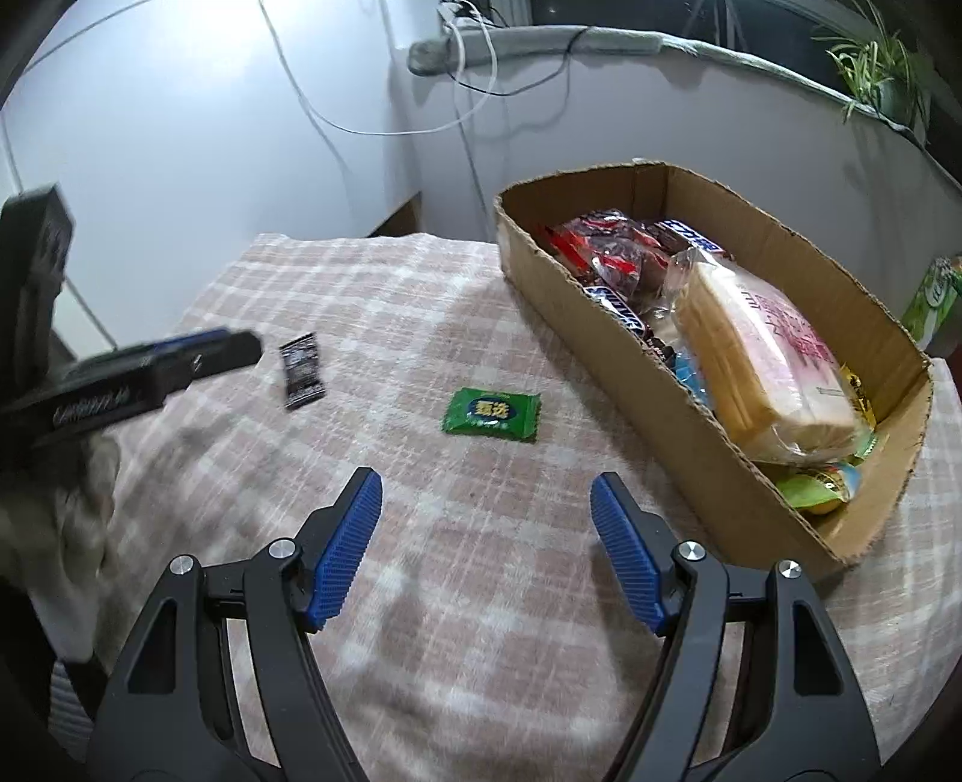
Q: Turning the picture a quarter turn counterclockwise, is the small green candy packet @ (475, 411) then below or above the bread loaf @ (783, 405)?
A: Below
Q: Which edge of the image, left or right, should be trimmed inward to remove the small green candy packet @ (475, 411) while keeping the bread loaf @ (783, 405)?
A: Left
